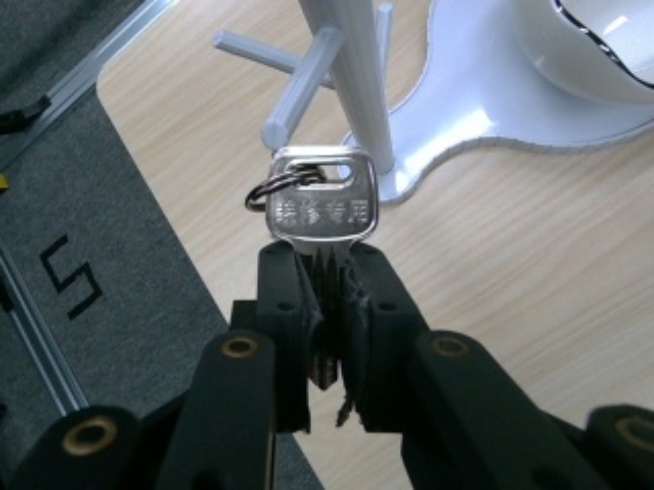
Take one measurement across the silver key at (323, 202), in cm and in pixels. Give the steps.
Actual span: about 2.7 cm
Edges: (268, 202), (377, 202)
Span in the image = 377 - 268 = 109 px
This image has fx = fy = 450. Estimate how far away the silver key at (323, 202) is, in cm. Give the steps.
Depth = focal length * actual span / span in the image = 450 * 2.7 / 109 = 11.1 cm
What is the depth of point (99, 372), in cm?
105.3
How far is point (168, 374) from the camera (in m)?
1.008
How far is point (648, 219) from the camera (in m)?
0.264
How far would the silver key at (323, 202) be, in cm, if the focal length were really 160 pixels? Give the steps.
Depth = focal length * actual span / span in the image = 160 * 2.7 / 109 = 4.0 cm
